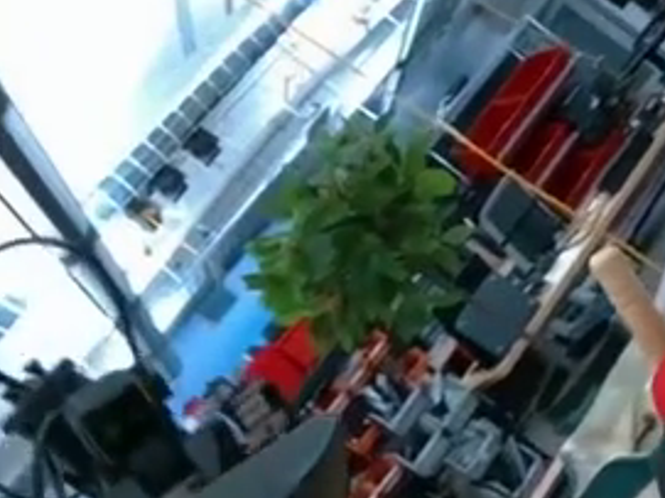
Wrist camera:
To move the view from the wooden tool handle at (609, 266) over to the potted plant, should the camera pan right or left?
left
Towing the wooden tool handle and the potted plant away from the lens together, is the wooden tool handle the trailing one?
yes
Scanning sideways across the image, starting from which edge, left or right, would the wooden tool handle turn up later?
left
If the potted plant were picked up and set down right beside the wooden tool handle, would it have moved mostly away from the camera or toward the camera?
toward the camera
